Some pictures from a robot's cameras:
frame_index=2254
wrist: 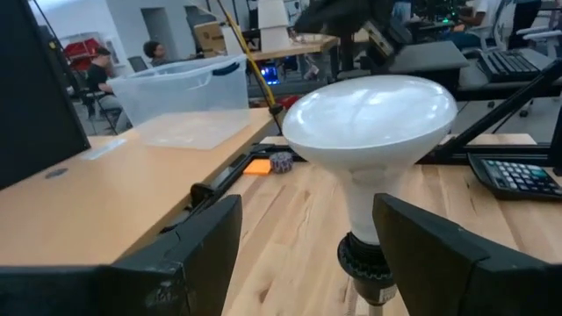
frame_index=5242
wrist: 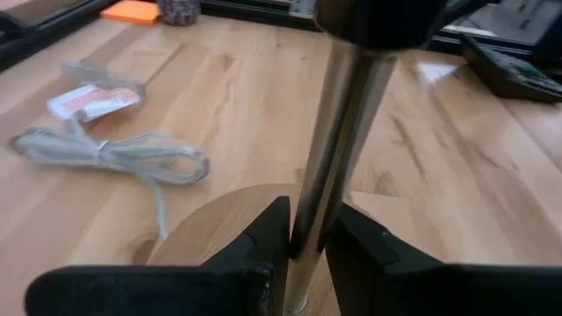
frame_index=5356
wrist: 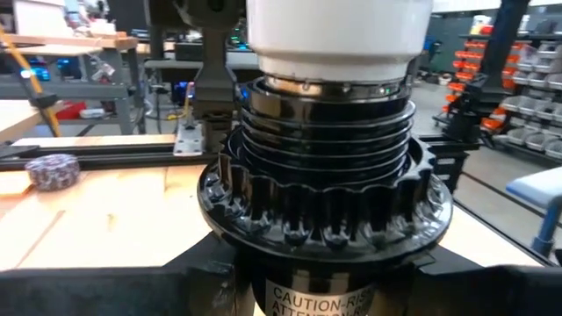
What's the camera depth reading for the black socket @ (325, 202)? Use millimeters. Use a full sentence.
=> Measured from the camera, the black socket @ (325, 202) is 60 millimetres away.
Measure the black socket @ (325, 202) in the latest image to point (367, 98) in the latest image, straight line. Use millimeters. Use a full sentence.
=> Point (367, 98) in the latest image lies at a distance from the black socket @ (325, 202) in the latest image of about 24 millimetres.
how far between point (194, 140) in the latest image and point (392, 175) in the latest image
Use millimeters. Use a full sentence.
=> The straight-line distance between point (194, 140) in the latest image and point (392, 175) in the latest image is 497 millimetres.
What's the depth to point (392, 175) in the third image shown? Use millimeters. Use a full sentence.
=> From where the picture was taken, point (392, 175) in the third image shown is about 69 millimetres away.
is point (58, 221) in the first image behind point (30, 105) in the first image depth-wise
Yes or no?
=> no
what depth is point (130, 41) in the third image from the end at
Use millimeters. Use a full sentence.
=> Point (130, 41) in the third image from the end is at a depth of 5328 millimetres.
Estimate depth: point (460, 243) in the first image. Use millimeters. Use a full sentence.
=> Point (460, 243) in the first image appears at a camera distance of 67 millimetres.
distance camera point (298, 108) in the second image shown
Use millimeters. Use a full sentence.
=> Point (298, 108) in the second image shown appears at a camera distance of 308 millimetres.
